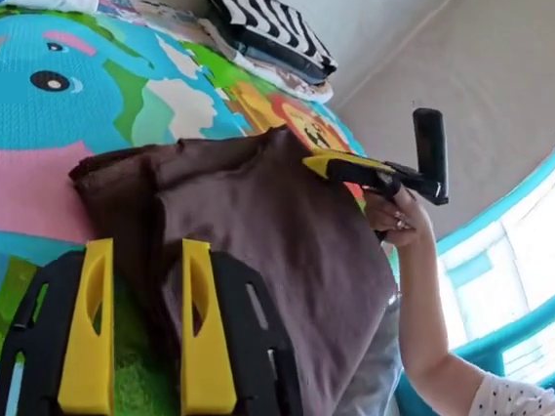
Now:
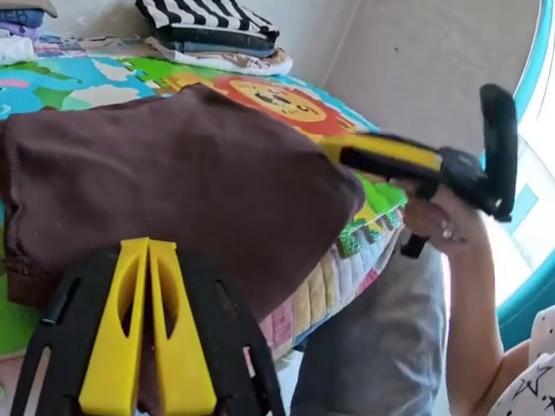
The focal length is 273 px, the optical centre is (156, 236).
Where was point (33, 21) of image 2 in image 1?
out of view
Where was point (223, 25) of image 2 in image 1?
[293, 45]
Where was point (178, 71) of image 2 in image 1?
[236, 77]
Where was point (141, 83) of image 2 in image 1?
[212, 88]
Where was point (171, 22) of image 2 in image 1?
[246, 23]
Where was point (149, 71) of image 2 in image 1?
[214, 71]
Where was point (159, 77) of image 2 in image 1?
[225, 83]
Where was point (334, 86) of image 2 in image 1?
[347, 114]
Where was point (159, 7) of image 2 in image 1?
out of view
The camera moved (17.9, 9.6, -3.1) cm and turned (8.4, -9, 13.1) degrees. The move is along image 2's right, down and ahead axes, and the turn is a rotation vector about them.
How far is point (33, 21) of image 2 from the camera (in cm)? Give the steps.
In image 1: out of view, so can't triangulate
Depth ≈ 57.9 cm
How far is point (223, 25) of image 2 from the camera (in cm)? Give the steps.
In image 1: (293, 45)
Lens distortion: too large to triangulate
Depth ≈ 74.0 cm
